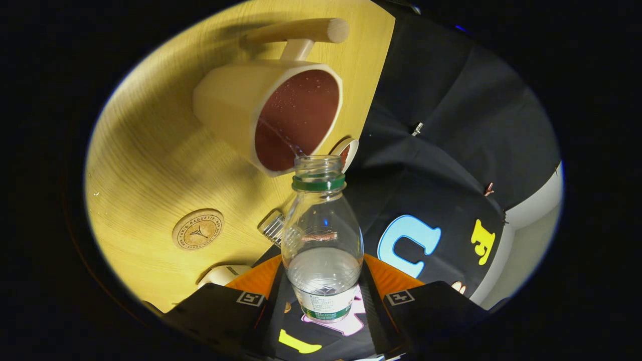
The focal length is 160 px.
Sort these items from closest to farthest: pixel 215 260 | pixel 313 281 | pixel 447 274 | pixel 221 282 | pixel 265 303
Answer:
pixel 265 303
pixel 313 281
pixel 221 282
pixel 215 260
pixel 447 274

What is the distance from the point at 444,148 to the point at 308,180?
40.49 inches

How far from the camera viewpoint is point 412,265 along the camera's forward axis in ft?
1.869

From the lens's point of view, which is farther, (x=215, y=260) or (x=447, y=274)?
(x=447, y=274)

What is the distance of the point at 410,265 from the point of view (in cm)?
56.9

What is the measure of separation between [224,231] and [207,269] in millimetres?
137

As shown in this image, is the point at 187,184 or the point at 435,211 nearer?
the point at 187,184

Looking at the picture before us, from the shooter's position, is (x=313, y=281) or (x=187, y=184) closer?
(x=313, y=281)

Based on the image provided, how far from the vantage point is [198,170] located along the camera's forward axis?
14.9cm

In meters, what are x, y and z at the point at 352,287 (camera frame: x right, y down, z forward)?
(0.021, 0.088, 0.103)

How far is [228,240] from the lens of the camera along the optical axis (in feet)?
0.945

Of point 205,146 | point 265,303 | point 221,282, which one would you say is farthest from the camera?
point 221,282

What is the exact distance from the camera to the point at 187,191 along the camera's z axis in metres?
0.147

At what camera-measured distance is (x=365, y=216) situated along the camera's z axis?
660mm

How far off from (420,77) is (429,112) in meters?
0.237

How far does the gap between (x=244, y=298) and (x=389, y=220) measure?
0.684 metres

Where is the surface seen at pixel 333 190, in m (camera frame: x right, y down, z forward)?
(0.005, 0.002, 0.093)

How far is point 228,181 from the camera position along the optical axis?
20.9 centimetres

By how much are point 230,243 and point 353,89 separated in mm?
507

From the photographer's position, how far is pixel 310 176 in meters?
0.090

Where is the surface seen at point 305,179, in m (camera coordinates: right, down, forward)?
(-0.011, -0.005, 0.090)

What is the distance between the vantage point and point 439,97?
0.594 meters

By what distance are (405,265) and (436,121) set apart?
0.881 metres
